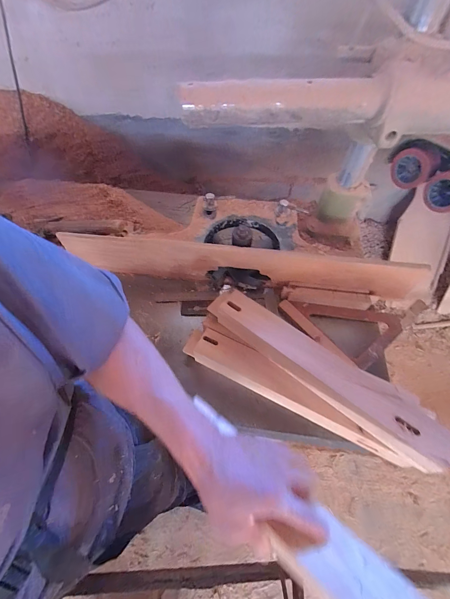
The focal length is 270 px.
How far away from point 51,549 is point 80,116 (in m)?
1.761

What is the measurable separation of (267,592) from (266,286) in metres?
1.120

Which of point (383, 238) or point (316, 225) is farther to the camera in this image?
point (383, 238)

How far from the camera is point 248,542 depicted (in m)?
1.034

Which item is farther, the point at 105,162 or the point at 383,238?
the point at 383,238

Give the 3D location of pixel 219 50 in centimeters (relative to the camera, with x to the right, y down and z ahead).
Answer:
(-2.1, -103.8, 111.3)

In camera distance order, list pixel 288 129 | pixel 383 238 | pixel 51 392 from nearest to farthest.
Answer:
pixel 51 392
pixel 288 129
pixel 383 238

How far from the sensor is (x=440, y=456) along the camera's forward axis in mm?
397

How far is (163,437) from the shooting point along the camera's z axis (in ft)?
1.014

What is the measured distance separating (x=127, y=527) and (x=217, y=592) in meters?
0.820

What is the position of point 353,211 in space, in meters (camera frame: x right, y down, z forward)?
(0.354, -0.245, 0.740)

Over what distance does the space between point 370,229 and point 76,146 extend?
171.6 centimetres

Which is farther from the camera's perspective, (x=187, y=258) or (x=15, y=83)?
(x=15, y=83)

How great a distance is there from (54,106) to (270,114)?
4.716 feet

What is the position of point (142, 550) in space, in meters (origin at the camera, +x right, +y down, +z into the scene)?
(-0.313, 0.953, 1.015)

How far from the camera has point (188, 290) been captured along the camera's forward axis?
0.694 meters

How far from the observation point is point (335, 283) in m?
0.646

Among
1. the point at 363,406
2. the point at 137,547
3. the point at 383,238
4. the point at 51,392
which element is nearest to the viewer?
the point at 51,392

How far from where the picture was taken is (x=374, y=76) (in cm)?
46.2

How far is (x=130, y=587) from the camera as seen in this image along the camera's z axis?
23.18 inches

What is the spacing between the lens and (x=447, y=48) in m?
0.444

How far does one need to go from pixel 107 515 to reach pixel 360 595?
347mm

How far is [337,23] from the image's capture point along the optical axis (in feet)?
3.376
